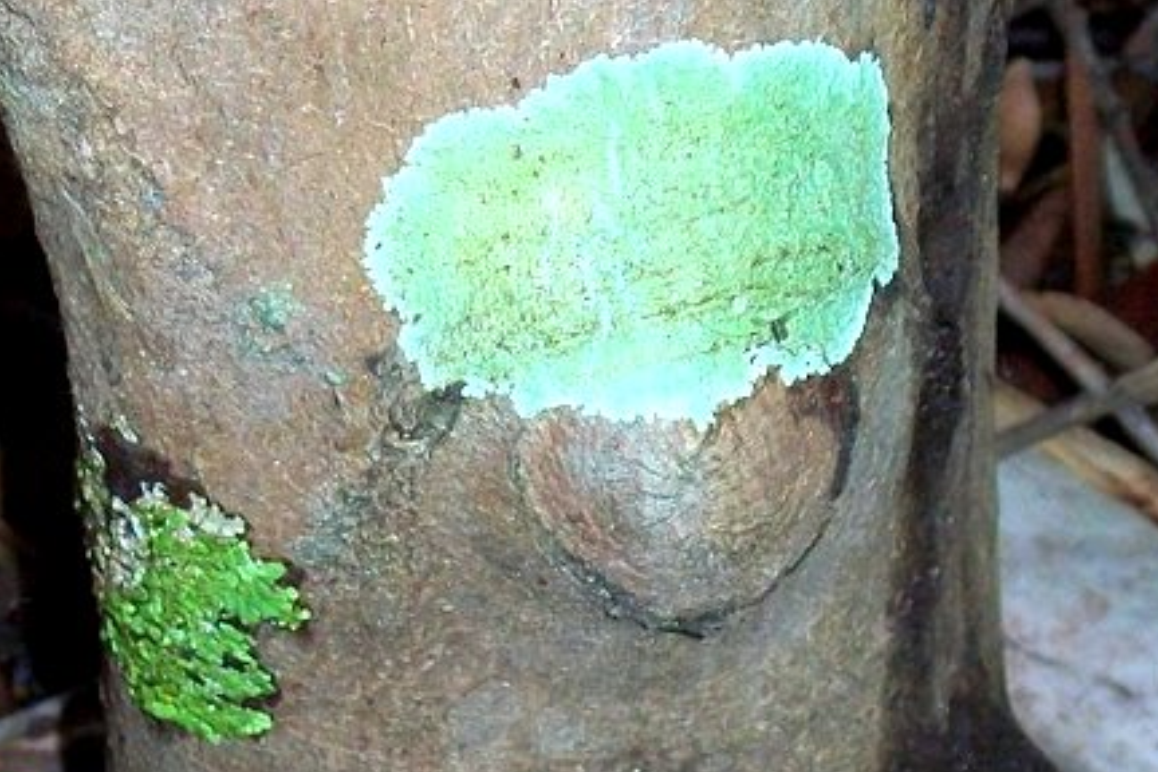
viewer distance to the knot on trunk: 453 millimeters
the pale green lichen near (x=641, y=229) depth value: 442 millimeters
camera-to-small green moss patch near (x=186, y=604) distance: 502 millimeters
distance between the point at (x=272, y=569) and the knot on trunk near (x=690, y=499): 64 millimeters
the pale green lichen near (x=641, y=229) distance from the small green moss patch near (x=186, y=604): 94 millimeters
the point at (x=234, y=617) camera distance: 500 millimeters
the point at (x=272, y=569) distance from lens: 490 millimeters
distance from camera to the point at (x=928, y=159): 487 millimeters
